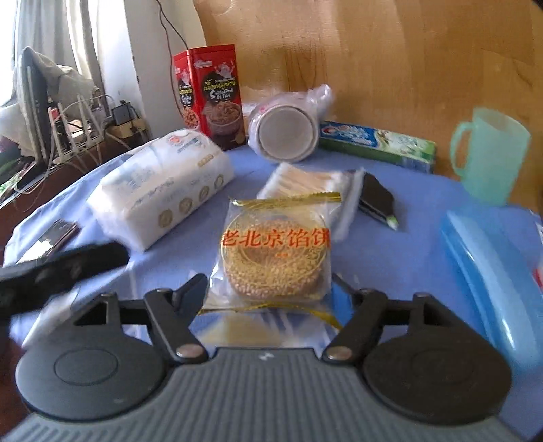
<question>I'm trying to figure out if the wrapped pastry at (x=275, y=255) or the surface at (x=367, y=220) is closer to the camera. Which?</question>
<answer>The nearer one is the wrapped pastry at (x=275, y=255).</answer>
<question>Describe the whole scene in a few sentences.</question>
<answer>A round pastry in a clear wrapper with red Chinese writing is held up in front of a black gripper, above a blue surface. Around it are several other items, including a pale green mug, a red package, a white package and a blue object. A wooden panel stands behind them, and there are cables at the left.</answer>
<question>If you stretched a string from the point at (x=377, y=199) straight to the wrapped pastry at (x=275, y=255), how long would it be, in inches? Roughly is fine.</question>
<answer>roughly 5 inches</answer>
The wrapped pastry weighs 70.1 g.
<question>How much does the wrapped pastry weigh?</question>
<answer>The wrapped pastry weighs 70.1 g.</answer>
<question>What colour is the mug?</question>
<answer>Pale green</answer>
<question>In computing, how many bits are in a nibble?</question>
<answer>Four bits</answer>
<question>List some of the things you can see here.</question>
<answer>Wrapped pastry, mug, red package, white package, blue object, cables, black gripper</answer>
